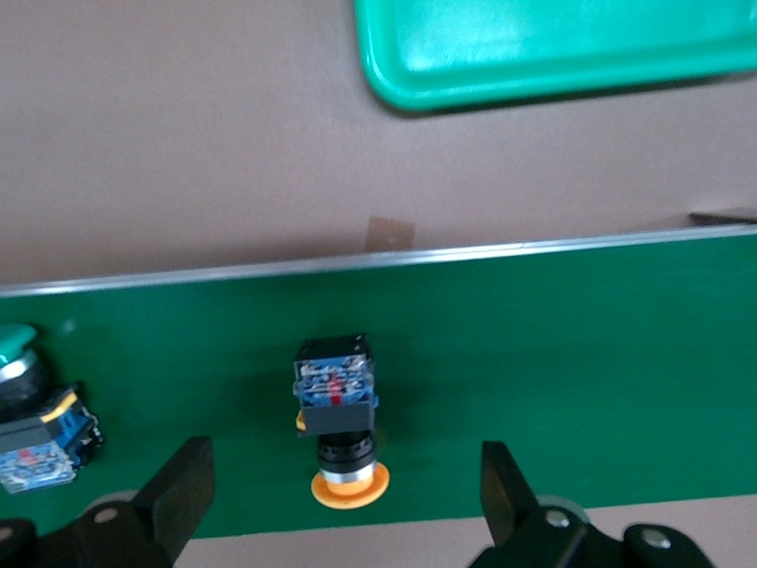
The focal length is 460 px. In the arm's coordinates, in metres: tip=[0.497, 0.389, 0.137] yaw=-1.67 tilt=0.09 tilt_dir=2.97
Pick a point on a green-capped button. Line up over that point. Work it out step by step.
Green-capped button: at (14, 336)
Where the gripper would land: (355, 409)
Offset right in the image ≈ -0.159 m
Offset up in the image ≈ 0.027 m
Image right, in the arm's axes = (cos(yaw), sin(yaw)) = (cos(-1.67), sin(-1.67)) = (-0.099, -0.995)
Image up, in the arm's axes = (-sin(yaw), cos(yaw)) = (0.995, -0.099)
Move = offset right * image right + offset up * image up = -0.159 * (-0.099, -0.995) + 0.027 * (0.995, -0.099) = (0.043, 0.156) m
New position = tip + move = (0.497, 0.389) + (0.043, 0.156) = (0.540, 0.545) m
Distance to move = sqrt(0.043^2 + 0.156^2) = 0.162 m
Lined up already (within 0.02 m)? 0.162 >= 0.02, so no
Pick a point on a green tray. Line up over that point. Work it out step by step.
Green tray: at (432, 53)
Where the gripper would land: (355, 409)
Offset right in the image ≈ 0.041 m
Offset up in the image ≈ 0.169 m
Image right, in the arm's axes = (cos(yaw), sin(yaw)) = (cos(-1.67), sin(-1.67)) = (-0.099, -0.995)
Image up, in the arm's axes = (-sin(yaw), cos(yaw)) = (0.995, -0.099)
Move = offset right * image right + offset up * image up = 0.041 * (-0.099, -0.995) + 0.169 * (0.995, -0.099) = (0.164, -0.058) m
New position = tip + move = (0.497, 0.389) + (0.164, -0.058) = (0.661, 0.331) m
Distance to move = sqrt(0.164^2 + (-0.058)^2) = 0.174 m
Lined up already (within 0.02 m)? 0.174 >= 0.02, so no
